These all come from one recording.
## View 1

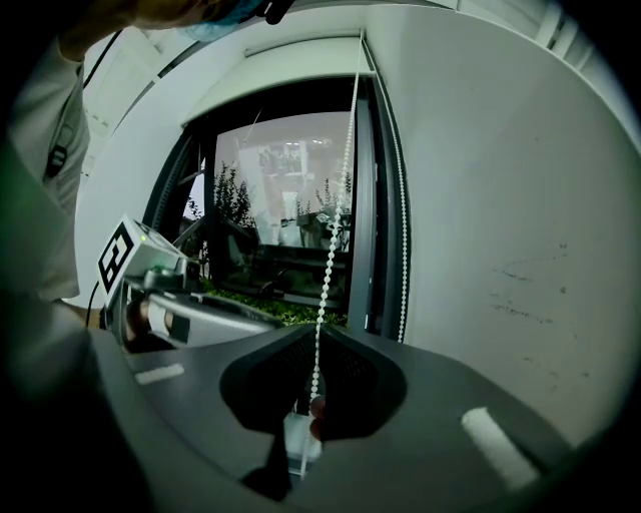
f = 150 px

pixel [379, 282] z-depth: 0.244 m
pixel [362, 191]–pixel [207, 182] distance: 0.644 m
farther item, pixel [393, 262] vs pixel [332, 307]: Pixel [332, 307]
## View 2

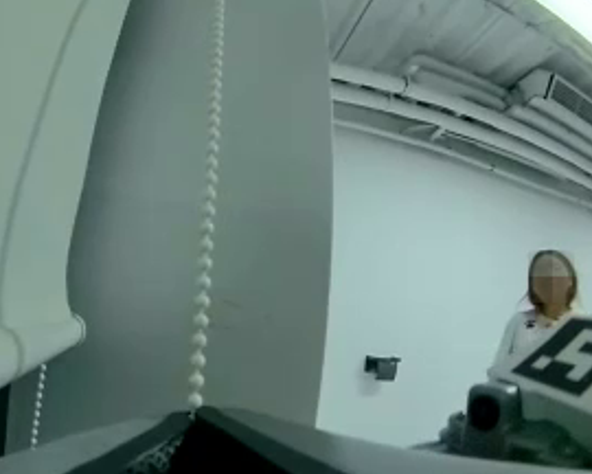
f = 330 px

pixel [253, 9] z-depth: 0.295 m
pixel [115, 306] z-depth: 0.195 m
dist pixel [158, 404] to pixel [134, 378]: 0.024 m
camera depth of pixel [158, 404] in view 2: 0.190 m
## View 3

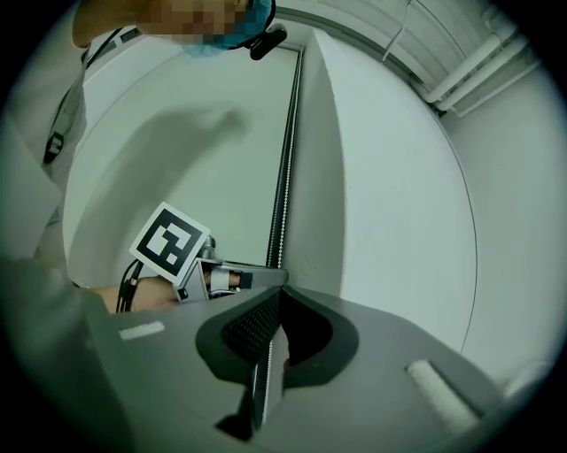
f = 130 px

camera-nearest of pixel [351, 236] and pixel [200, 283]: Pixel [351, 236]
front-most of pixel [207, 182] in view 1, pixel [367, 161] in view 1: Pixel [367, 161] in view 1
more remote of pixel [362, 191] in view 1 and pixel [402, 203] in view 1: Pixel [362, 191] in view 1
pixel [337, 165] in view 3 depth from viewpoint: 0.116 m
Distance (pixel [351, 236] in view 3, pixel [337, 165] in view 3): 0.069 m
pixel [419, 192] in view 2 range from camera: 2.266 m
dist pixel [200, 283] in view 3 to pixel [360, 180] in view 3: 0.191 m
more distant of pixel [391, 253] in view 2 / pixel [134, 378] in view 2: Pixel [391, 253] in view 2
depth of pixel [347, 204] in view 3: 0.097 m
